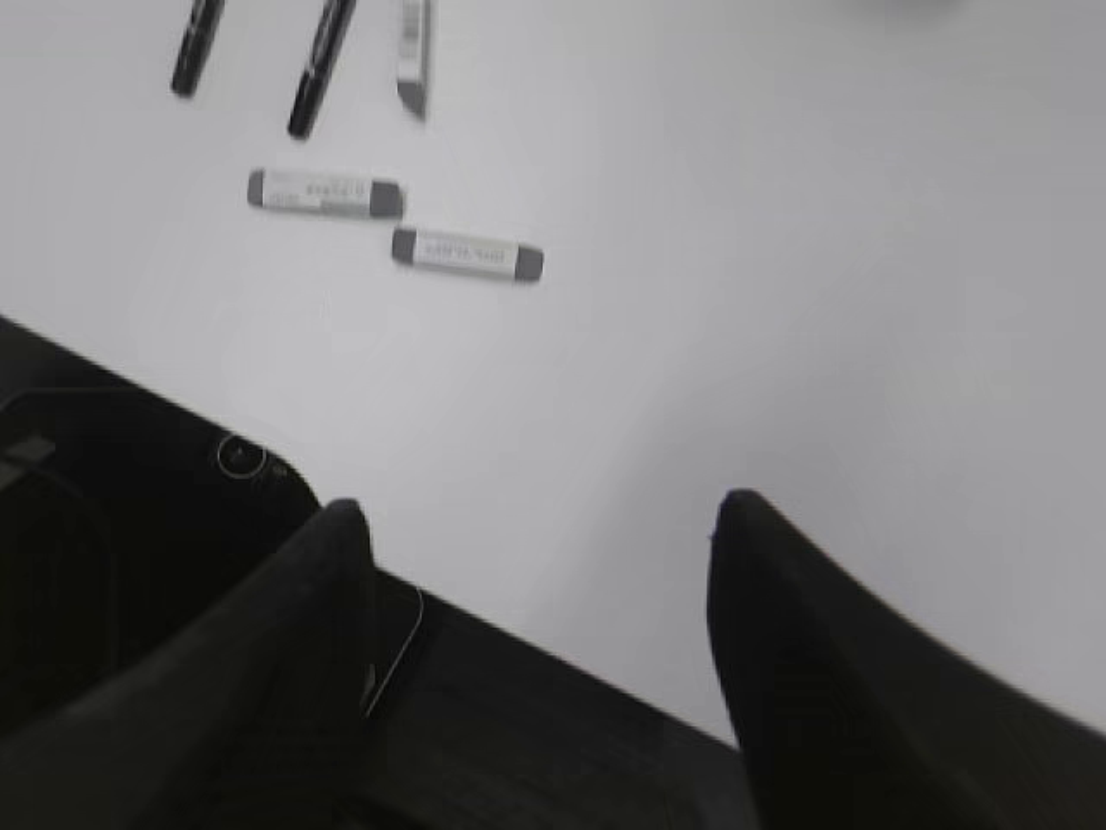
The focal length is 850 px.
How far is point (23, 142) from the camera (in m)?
0.36
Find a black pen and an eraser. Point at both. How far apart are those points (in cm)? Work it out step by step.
Black pen: at (336, 33), depth ~ 36.2 cm
Eraser: at (427, 249), depth ~ 36.2 cm
Gap in the image plane ~ 9.9 cm
Depth gap = 36.2 - 36.2 = 0.0 cm
Straight-line distance = sqrt(gap in the image plane**2 + depth gap**2) = sqrt(9.9**2 + 0.0**2) = 9.9 cm
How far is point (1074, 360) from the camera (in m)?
0.39
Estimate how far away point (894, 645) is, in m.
0.08
